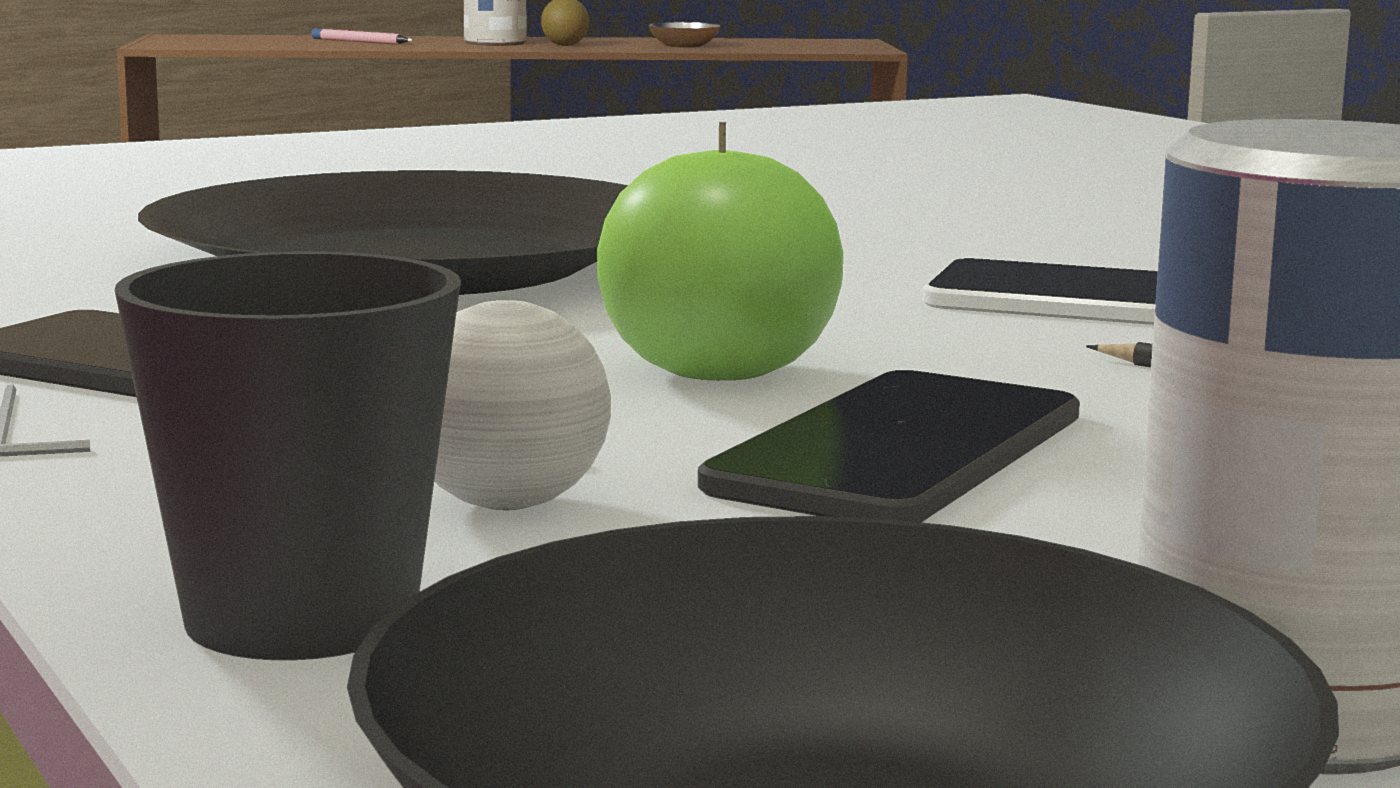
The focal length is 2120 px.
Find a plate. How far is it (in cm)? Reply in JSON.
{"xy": [404, 220], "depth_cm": 99.1}
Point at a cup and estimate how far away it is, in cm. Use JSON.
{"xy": [291, 438], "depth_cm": 45.0}
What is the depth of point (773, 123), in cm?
142.1
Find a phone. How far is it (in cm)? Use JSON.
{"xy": [890, 447], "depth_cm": 61.5}
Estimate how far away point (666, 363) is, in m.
0.708
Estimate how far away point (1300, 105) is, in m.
3.866
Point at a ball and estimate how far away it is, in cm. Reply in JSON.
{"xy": [520, 407], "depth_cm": 54.8}
